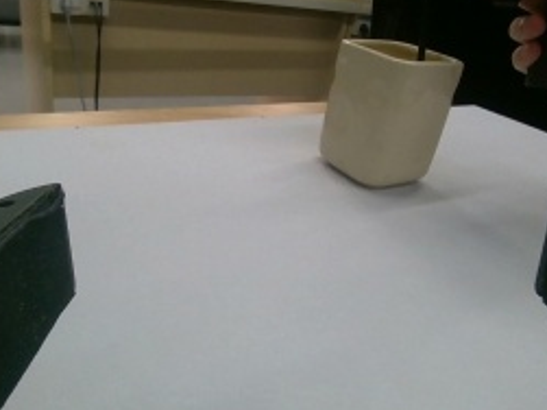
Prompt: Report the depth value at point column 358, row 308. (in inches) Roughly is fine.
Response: Estimated at 10 in.

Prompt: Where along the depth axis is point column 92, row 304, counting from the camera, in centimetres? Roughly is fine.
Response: Somewhere near 23 cm.

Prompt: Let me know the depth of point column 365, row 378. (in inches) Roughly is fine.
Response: That's 9 in.

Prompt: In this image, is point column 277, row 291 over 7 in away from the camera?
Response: Yep.

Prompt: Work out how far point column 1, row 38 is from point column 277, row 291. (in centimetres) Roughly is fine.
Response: That's roughly 398 cm.

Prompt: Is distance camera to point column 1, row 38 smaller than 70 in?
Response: Nope.

